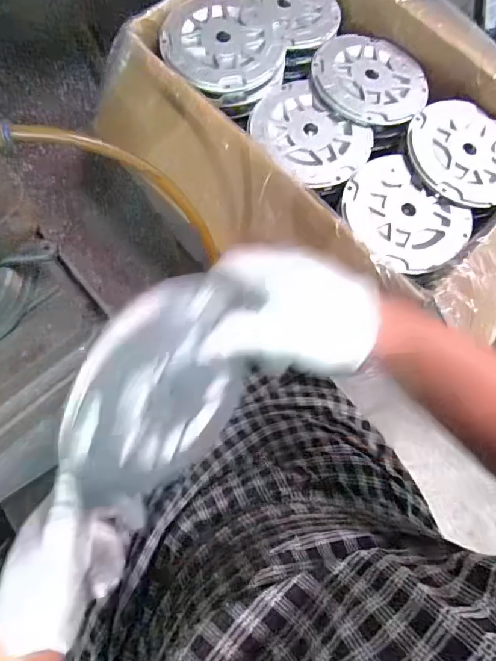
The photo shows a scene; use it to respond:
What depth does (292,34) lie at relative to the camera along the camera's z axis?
543mm

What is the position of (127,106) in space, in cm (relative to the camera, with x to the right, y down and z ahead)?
(-13.5, -25.3, 52.6)

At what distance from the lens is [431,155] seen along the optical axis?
50.5 centimetres

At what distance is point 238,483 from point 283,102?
437 millimetres

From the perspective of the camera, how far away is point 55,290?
586 mm

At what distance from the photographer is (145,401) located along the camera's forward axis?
0.912 feet

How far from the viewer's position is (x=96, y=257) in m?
0.684

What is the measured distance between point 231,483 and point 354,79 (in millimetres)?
485

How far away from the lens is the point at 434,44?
0.534m

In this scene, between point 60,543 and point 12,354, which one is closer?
point 60,543

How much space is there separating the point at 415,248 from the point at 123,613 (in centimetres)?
47.9

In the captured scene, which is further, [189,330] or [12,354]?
[12,354]

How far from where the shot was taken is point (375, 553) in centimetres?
29.0

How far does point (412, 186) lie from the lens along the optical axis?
1.648 ft

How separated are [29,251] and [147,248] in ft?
0.609

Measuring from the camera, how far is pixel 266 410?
0.583 m

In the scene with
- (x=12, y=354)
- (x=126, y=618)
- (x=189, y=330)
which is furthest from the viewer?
(x=12, y=354)

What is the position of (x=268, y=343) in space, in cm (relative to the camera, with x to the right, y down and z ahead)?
(1.3, 0.8, 29.9)

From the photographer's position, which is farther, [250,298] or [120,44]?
[120,44]

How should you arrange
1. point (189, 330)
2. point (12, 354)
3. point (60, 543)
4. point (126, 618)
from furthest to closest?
point (12, 354) → point (126, 618) → point (60, 543) → point (189, 330)

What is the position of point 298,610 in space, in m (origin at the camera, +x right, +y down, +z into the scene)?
(0.031, 0.172, 0.287)

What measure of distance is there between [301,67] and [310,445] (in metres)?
0.448

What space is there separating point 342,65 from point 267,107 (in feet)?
0.339
